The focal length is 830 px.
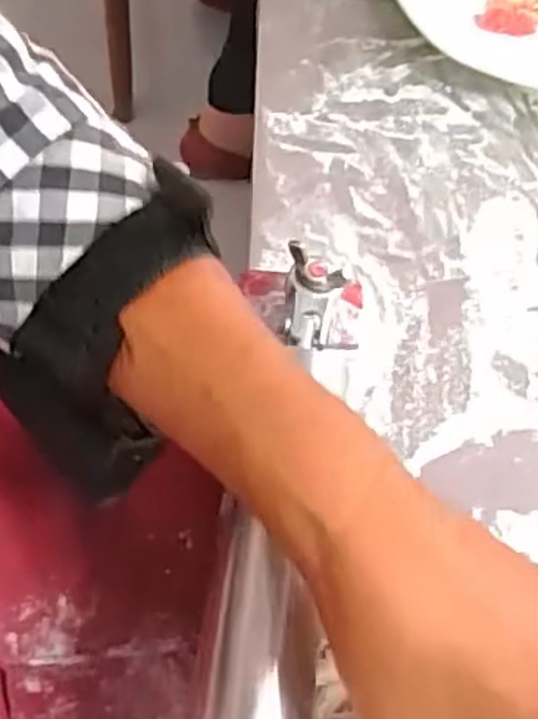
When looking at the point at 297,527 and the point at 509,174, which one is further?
the point at 509,174

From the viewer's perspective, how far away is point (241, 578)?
9.83 inches

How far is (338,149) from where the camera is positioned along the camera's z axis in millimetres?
374

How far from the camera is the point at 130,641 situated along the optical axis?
0.355m

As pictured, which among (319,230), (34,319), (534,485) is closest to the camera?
(34,319)

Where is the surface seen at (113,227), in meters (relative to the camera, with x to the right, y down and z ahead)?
(-0.041, -0.035, 0.219)

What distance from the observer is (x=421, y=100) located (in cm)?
39.0

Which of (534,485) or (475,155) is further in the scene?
(475,155)

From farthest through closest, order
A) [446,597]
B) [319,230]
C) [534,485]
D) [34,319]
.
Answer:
[319,230] → [534,485] → [34,319] → [446,597]

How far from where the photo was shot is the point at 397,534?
0.203m

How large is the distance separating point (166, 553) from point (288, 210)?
157 mm

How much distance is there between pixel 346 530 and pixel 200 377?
0.052 meters

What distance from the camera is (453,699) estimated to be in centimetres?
20.4

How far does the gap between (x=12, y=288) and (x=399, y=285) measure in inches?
6.87

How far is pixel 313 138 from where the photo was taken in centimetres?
37.6

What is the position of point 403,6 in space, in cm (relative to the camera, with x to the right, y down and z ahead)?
(6.6, -17.3, 40.8)

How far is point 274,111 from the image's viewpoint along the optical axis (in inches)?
14.95

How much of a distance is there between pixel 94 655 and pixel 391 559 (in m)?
0.193

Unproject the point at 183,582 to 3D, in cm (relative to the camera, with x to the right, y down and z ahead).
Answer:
(-3.8, 9.7, 36.3)

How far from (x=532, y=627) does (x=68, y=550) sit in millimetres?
204

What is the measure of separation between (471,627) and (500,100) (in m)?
0.271

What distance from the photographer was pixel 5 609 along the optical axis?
0.334m
